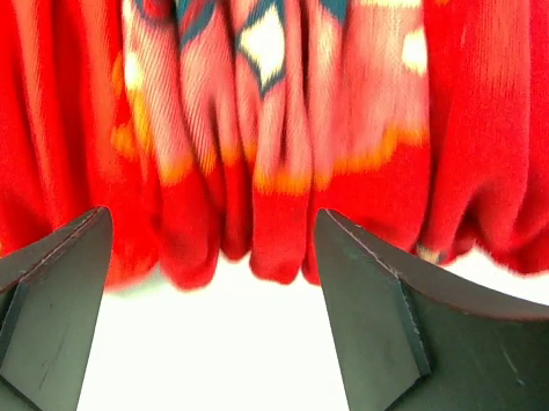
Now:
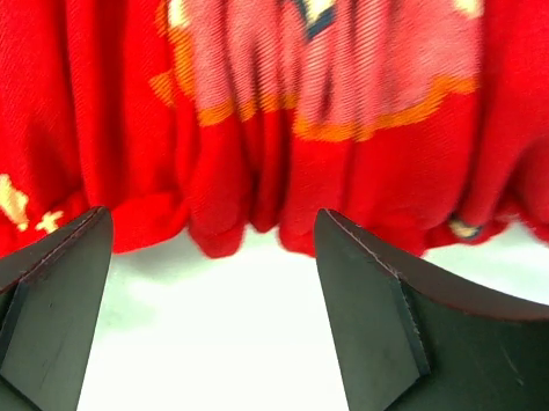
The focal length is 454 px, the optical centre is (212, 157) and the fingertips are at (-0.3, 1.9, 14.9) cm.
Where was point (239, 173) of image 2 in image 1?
[205, 214]
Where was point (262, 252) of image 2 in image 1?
[229, 288]
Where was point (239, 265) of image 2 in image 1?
[209, 299]
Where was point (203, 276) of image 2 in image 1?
[175, 310]
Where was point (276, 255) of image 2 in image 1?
[243, 289]
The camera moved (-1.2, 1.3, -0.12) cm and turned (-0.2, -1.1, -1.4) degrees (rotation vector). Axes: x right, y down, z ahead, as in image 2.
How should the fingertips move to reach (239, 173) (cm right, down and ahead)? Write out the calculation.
In image 1: (205, 214)
Lens distortion: small
With the camera's turn undone = (205, 214) rotated by (0.2, 1.1, 1.4) degrees = (212, 212)
Shift in y = 212 - 173 = 39 px
Pixels from centre = 212 - 157 = 55 px
Depth = (focal length * move down - pixels from centre * move ahead) / shift = (454 * 1.3 - 55 * (-0.12)) / 39 = (590.2 - (-6.6)) / 39 = 596.8 / 39 = 15.3 cm
Right of the camera = (x - centre x) * depth / focal length = (239 - 212) * 15.3 / 454 = 0.9 cm
Down from the camera = (y - centre y) * depth / focal length = (173 - 157) * 15.3 / 454 = 0.5 cm
Offset = (right, down, depth) - fingertips = (0.9, 0.5, 15.3) - (-0.3, 1.9, 14.9) = (1.2, -1.4, 0.4) cm
Would closing now pinch that exact spot? maybe
